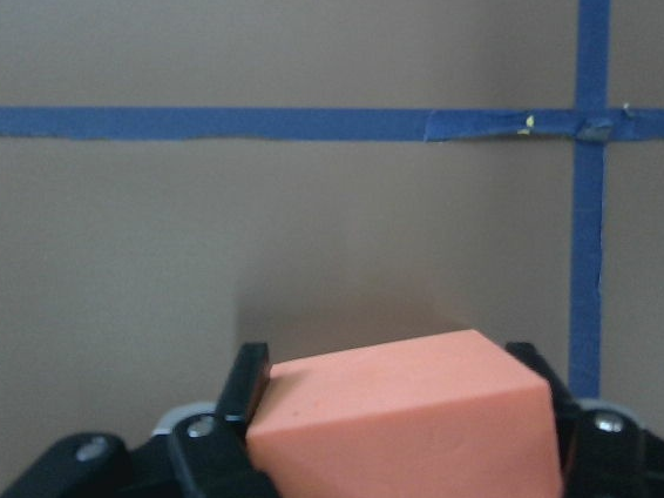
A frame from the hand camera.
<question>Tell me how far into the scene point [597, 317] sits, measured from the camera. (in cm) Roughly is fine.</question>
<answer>Roughly 17 cm from the viewpoint.</answer>
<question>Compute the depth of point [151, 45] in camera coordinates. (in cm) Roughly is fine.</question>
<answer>I'd say 16 cm.</answer>
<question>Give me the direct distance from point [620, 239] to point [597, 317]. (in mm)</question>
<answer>I get 25 mm.</answer>
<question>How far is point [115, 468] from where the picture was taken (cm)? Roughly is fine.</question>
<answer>It's 10 cm away.</answer>
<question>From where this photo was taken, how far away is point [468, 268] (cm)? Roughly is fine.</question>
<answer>About 17 cm.</answer>
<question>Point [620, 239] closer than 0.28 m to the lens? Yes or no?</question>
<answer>Yes</answer>
